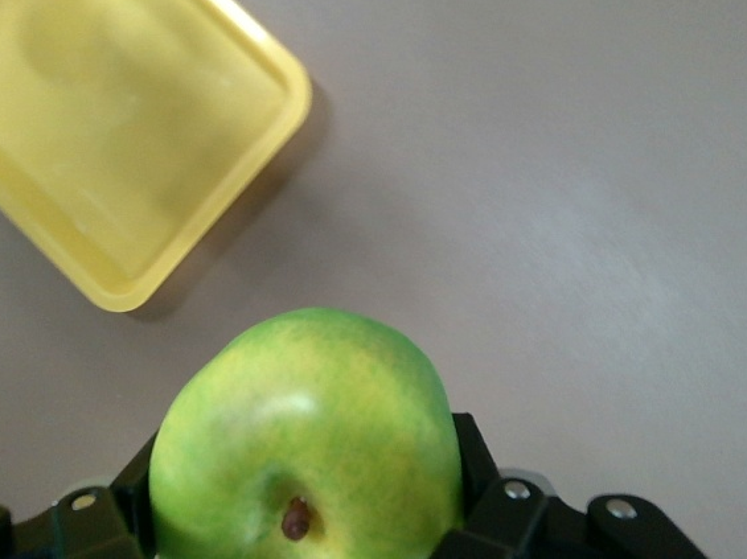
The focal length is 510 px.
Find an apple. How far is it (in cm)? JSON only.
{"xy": [307, 446], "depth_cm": 11.2}
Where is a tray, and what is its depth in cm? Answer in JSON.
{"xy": [107, 95], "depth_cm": 43.9}
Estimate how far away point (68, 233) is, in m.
0.444
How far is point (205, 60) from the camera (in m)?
0.422
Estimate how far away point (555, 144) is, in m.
0.388
